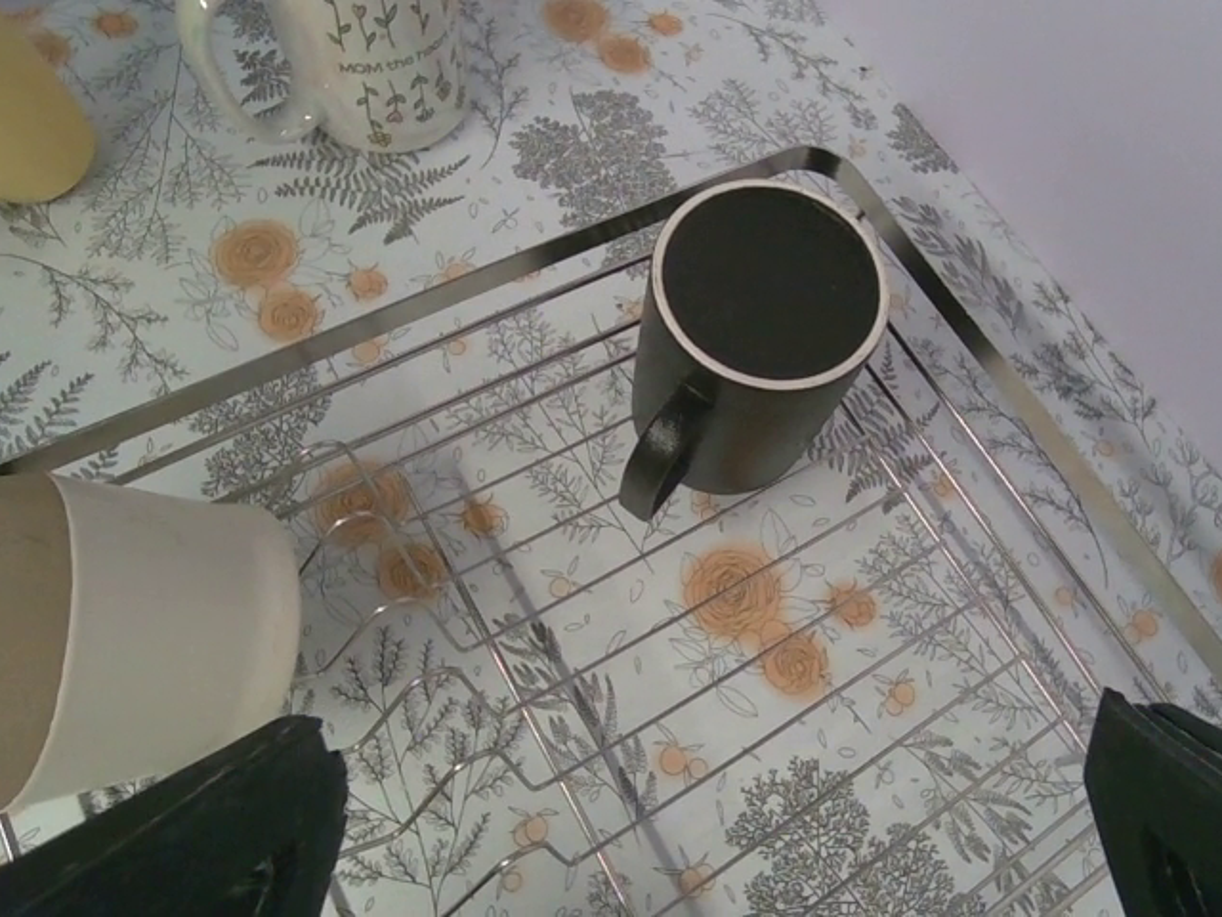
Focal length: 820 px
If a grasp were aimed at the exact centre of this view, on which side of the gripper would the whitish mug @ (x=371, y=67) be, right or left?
left

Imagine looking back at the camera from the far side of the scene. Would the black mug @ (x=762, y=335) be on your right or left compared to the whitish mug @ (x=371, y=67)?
left

